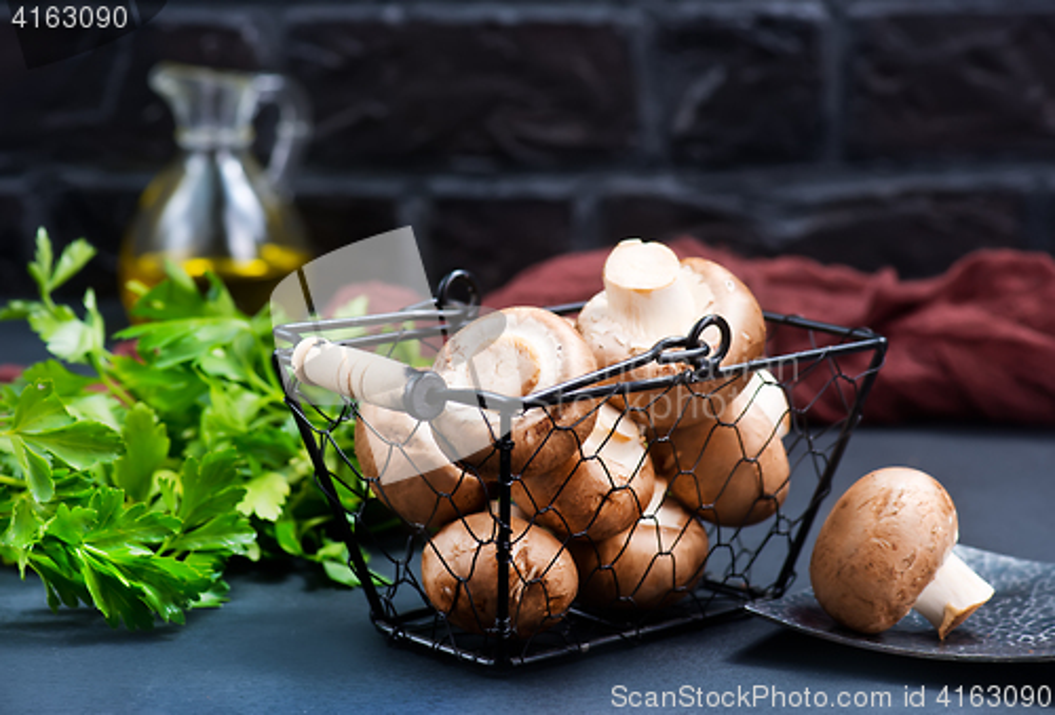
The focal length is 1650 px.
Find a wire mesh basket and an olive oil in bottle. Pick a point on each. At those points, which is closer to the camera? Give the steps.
Wire mesh basket: at (553, 517), depth ≈ 51.1 cm
Olive oil in bottle: at (220, 188), depth ≈ 88.9 cm
Comparison: 51.1 < 88.9
Closer to the camera: wire mesh basket
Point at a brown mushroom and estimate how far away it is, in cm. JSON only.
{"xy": [667, 313], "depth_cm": 51.9}
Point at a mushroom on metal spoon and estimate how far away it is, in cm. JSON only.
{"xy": [893, 555], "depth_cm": 50.7}
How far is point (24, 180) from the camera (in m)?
1.068
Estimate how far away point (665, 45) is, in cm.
103.9
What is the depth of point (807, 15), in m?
1.029
